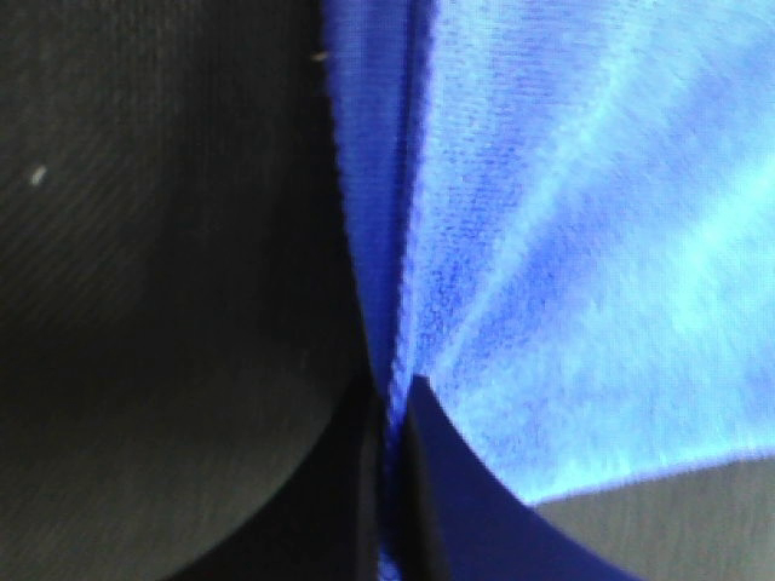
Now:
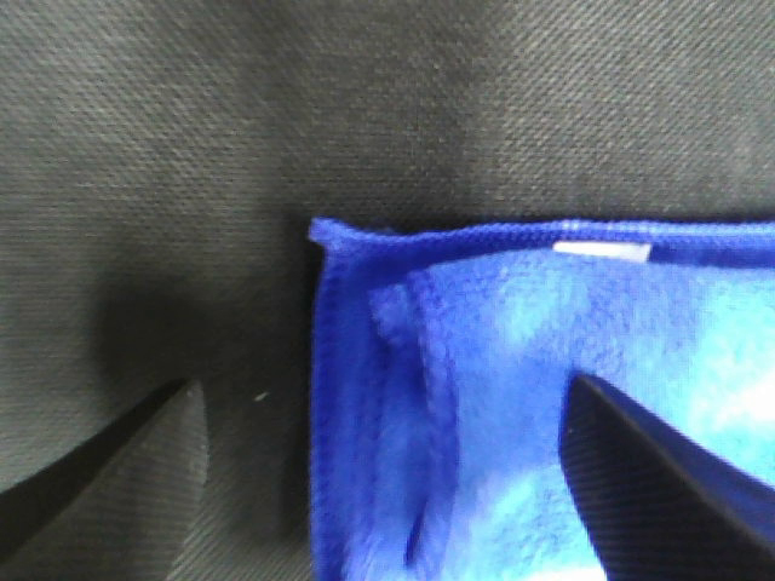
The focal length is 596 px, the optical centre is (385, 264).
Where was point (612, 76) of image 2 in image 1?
out of view
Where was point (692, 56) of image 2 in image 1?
out of view
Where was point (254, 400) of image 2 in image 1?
[35, 177]
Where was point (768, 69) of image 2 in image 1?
out of view
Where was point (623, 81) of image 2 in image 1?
out of view
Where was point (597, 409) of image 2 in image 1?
on the gripper
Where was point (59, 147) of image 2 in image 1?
out of view
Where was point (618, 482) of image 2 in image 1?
on the gripper
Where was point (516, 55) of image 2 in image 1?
out of view
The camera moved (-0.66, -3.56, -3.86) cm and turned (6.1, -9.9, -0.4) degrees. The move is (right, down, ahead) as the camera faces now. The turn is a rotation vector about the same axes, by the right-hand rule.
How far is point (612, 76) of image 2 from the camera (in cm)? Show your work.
In image 1: out of view, so can't triangulate
Depth: about 14.1 cm
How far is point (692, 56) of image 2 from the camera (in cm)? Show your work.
In image 1: out of view, so can't triangulate
Depth: about 14.4 cm
